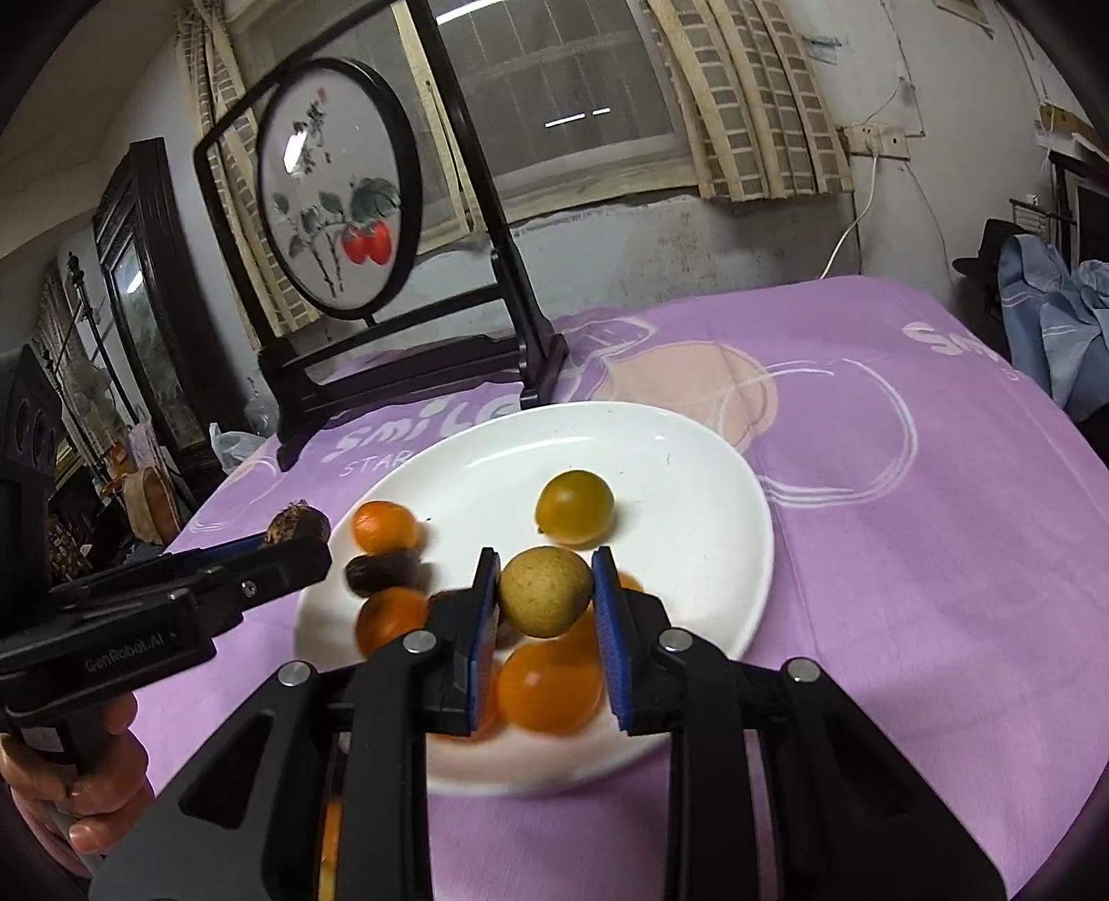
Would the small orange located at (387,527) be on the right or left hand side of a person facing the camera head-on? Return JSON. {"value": "right"}
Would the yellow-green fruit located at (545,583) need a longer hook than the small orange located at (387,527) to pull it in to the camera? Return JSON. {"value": "no"}
